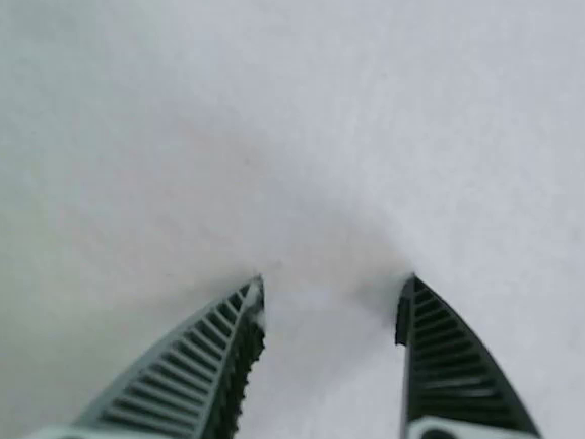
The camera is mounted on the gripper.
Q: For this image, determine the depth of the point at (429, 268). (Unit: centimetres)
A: 14 centimetres
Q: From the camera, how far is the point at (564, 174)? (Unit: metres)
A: 0.13 metres
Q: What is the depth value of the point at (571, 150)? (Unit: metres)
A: 0.13 metres
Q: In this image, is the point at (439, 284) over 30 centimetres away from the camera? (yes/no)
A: no
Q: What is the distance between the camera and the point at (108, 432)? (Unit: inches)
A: 3 inches
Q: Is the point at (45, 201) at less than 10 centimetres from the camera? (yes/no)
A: no
